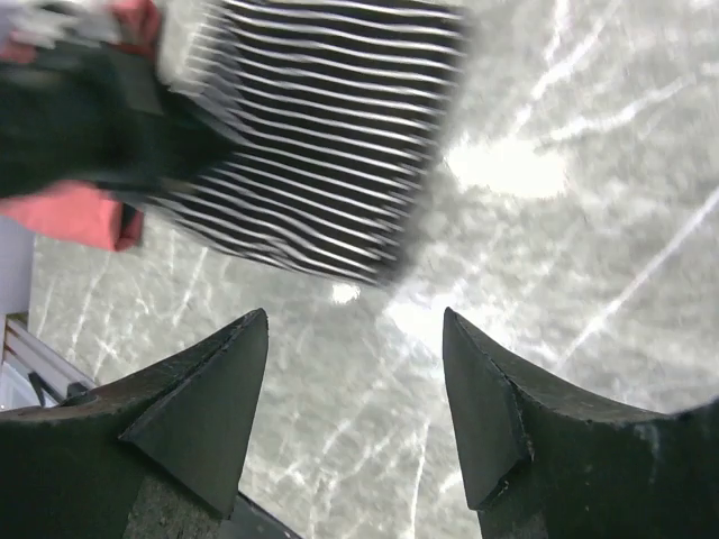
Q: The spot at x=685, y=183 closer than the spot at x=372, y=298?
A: Yes
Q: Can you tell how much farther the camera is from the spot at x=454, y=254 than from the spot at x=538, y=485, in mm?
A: The spot at x=454, y=254 sits 221 mm further back.
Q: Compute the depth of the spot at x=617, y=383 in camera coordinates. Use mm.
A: Looks like 240 mm.
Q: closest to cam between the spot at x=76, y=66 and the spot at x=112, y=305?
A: The spot at x=76, y=66, it seems.
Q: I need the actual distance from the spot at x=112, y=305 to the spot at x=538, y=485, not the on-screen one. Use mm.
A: roughly 531 mm
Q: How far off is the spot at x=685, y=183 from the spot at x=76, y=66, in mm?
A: ~310 mm
